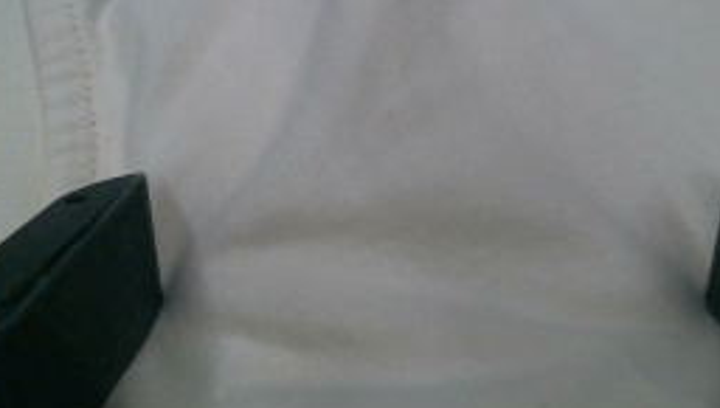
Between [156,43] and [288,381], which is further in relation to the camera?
[156,43]

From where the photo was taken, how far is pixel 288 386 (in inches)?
3.53

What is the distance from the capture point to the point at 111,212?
0.08 m

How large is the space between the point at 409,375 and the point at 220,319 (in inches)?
1.15

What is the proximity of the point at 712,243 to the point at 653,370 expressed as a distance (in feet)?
0.08

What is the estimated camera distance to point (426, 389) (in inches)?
3.56

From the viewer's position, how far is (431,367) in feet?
0.30

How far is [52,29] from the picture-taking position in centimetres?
10.7

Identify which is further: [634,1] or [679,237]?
[634,1]

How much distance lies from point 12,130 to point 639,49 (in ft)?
0.39

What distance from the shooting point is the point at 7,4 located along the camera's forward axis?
111mm

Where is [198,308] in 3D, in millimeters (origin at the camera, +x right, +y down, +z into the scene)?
(-24, 16, 94)

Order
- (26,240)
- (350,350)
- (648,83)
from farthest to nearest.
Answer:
(648,83) → (350,350) → (26,240)

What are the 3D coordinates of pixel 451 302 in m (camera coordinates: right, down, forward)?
(0.014, 0.015, 0.096)

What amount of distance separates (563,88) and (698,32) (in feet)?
0.13

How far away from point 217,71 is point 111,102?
19 millimetres

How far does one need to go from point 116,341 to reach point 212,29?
0.06 m

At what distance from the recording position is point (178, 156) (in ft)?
0.34

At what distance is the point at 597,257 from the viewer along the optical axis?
0.10 metres

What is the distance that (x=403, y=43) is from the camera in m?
0.12

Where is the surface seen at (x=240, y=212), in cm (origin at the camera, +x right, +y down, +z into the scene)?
(-1.9, 0.1, 9.9)

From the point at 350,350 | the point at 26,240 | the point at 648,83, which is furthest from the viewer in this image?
the point at 648,83

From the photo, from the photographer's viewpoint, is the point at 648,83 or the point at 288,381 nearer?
the point at 288,381
